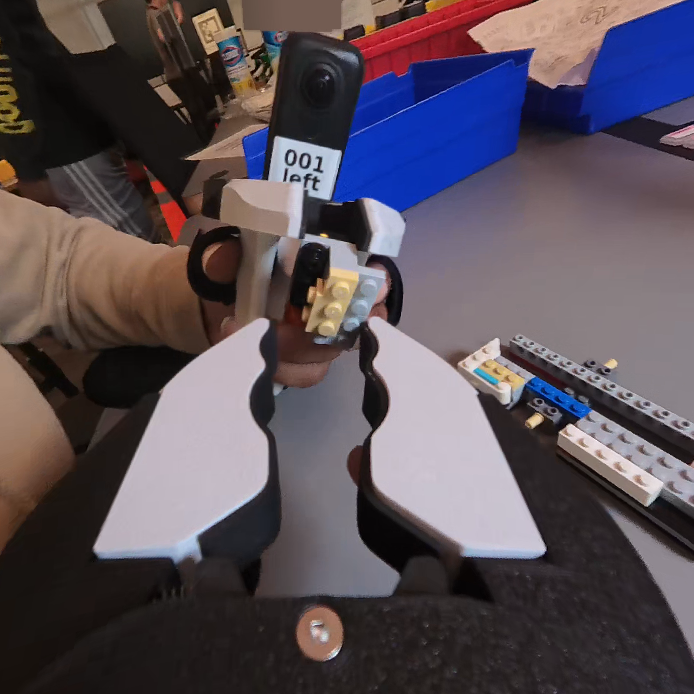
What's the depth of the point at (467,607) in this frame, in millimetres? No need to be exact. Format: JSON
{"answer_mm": 53}
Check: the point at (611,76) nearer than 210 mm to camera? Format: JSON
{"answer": false}
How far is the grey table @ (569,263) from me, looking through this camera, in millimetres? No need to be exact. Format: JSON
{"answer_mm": 324}
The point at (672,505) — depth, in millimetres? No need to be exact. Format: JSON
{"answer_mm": 176}
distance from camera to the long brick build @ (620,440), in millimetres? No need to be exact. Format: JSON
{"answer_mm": 191}
